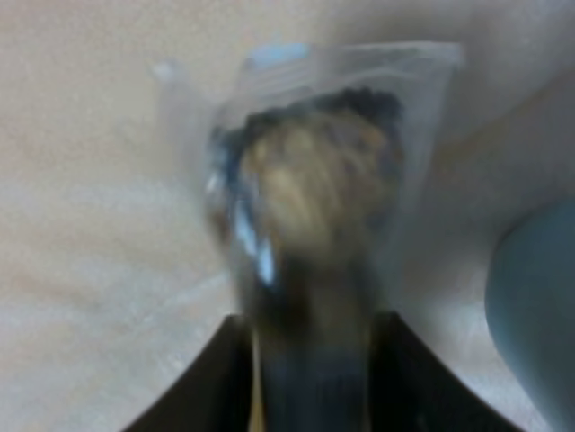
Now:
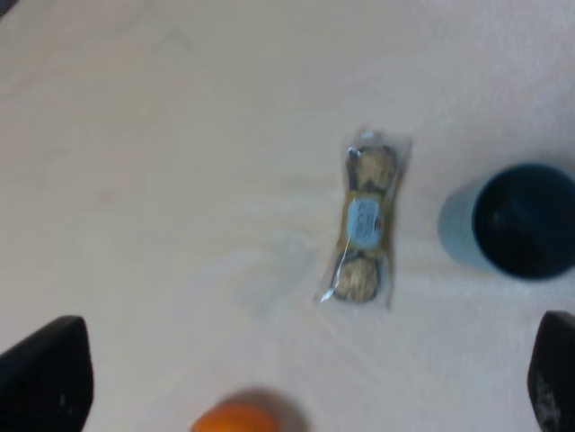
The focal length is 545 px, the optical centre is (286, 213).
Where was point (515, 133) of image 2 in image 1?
out of view
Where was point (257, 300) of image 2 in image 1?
[71, 418]
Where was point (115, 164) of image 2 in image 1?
out of view
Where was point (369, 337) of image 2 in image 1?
out of view
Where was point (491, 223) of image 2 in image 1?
out of view
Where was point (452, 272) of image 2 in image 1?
[501, 375]
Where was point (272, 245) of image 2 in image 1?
[102, 308]
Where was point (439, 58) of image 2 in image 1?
out of view
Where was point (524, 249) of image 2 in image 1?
out of view
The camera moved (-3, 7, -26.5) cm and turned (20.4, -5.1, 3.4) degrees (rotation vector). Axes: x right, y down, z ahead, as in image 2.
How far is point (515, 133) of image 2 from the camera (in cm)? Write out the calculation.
Same point in image 1: out of view, so can't triangulate
Depth: about 42.7 cm
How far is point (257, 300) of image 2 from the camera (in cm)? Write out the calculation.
Same point in image 1: (71, 418)
Lens distortion: small
With the camera's turn undone = (71, 418) rotated by (-20.4, 5.1, -3.4) degrees = (103, 689)
Shift in y = 689 - 300 = 389 px
Pixels from centre = 689 - 213 = 476 px
Depth = (focal length * move down - pixels from centre * move ahead) / shift = (545 * 7 - 476 * (-26.5)) / 389 = (3815 - (-12614)) / 389 = 16429 / 389 = 42.2 cm
